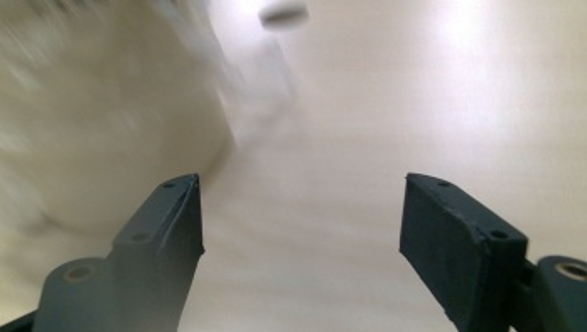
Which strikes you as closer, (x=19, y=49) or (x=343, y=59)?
(x=19, y=49)

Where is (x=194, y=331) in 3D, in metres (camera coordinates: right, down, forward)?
(-0.043, 0.072, 0.154)

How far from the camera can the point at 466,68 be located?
267mm

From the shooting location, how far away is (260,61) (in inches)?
12.46

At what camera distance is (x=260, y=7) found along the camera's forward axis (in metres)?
0.41

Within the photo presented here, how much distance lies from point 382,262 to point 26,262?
0.19m

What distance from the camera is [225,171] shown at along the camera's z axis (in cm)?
22.4

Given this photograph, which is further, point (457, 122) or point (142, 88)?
point (457, 122)

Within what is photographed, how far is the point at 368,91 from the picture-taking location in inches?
10.38

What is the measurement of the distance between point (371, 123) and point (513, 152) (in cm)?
7.9

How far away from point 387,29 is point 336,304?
253 millimetres

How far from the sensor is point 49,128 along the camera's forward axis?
14.5 cm

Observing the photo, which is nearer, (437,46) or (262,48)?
(437,46)

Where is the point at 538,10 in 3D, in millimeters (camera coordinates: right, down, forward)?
(199, -126, 313)

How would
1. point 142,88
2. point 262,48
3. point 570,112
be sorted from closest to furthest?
1. point 142,88
2. point 570,112
3. point 262,48

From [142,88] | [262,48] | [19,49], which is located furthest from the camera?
[262,48]

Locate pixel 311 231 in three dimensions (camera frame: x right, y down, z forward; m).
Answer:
(0.009, 0.033, 0.185)

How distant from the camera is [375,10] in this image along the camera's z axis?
0.36 m

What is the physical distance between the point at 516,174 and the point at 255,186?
0.452ft

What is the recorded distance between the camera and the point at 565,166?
195 mm

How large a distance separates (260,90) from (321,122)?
0.214ft

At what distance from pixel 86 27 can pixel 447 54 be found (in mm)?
246

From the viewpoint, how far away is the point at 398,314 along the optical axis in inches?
5.91
